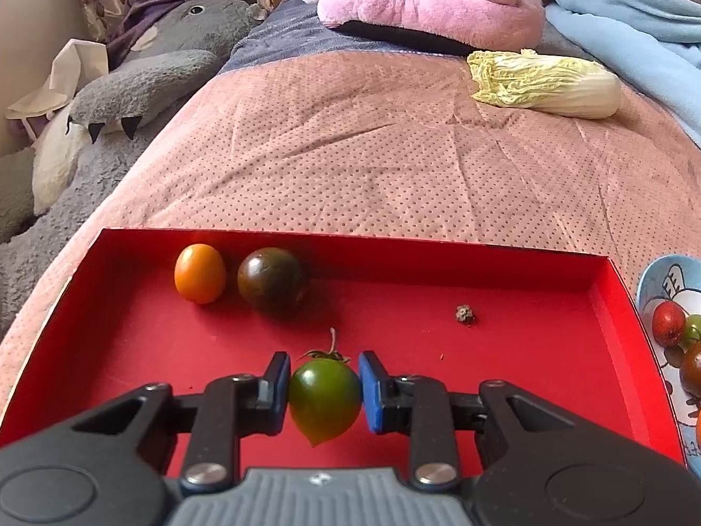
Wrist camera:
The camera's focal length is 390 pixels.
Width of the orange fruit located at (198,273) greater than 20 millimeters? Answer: Yes.
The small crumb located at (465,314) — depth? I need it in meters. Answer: 0.214 meters.
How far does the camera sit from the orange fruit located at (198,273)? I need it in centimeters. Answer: 20.5 centimeters.
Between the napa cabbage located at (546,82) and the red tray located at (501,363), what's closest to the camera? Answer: The red tray.
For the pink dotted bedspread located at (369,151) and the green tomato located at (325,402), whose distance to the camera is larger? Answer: The pink dotted bedspread.
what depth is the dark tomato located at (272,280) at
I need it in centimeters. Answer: 19.9 centimeters.
